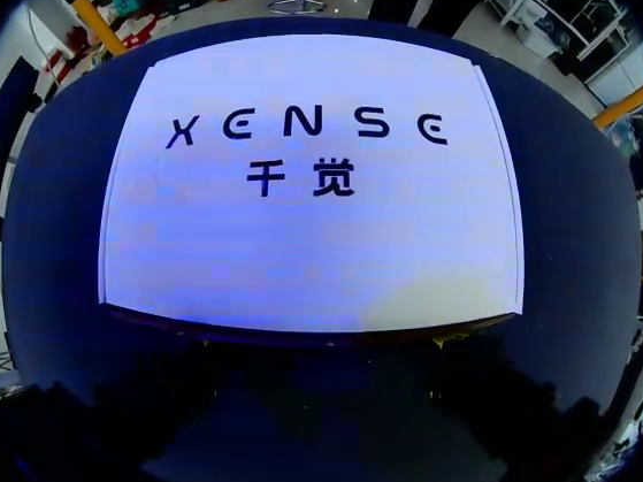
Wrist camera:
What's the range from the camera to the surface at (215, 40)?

13.5 centimetres

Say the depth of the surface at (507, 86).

13.6 centimetres

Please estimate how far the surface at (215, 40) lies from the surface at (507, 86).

25.8 centimetres

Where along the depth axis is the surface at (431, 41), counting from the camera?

13.8 centimetres

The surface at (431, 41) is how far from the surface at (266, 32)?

13.8 centimetres

